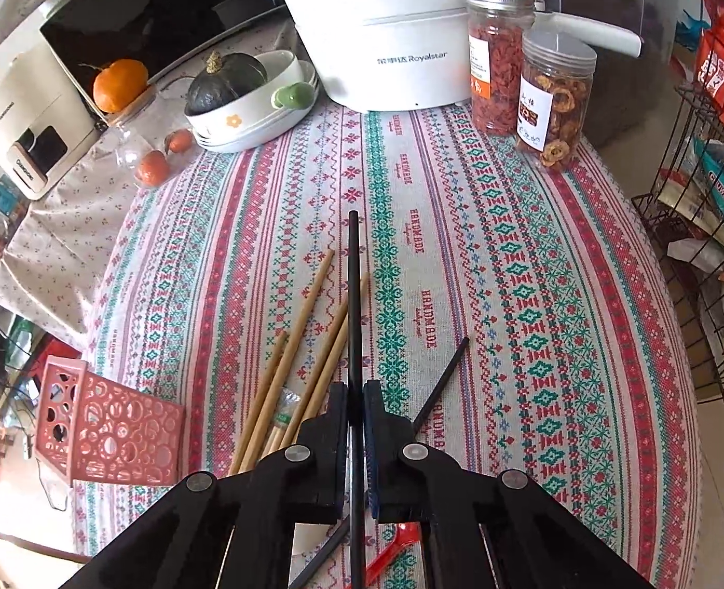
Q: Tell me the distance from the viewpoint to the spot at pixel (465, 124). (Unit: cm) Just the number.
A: 28.1
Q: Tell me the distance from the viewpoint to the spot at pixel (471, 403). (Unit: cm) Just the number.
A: 17.1
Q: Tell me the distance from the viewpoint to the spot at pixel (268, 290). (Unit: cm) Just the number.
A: 24.0
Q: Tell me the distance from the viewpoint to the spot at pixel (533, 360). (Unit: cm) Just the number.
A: 17.2
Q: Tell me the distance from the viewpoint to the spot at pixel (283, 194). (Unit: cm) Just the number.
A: 28.6
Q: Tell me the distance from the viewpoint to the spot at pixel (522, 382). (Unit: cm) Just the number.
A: 16.8
